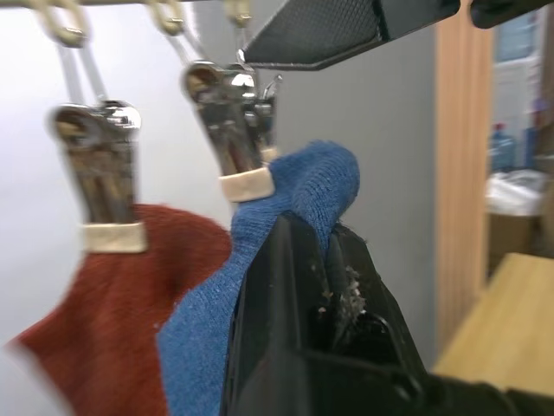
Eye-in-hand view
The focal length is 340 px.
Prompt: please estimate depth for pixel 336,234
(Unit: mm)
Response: 85

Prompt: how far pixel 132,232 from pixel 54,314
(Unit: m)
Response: 0.038

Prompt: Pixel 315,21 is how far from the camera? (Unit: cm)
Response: 10.6

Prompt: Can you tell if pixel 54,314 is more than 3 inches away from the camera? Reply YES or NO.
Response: YES

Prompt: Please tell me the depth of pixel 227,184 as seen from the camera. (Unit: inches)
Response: 4.7

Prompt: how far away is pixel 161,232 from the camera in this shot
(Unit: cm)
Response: 12.1

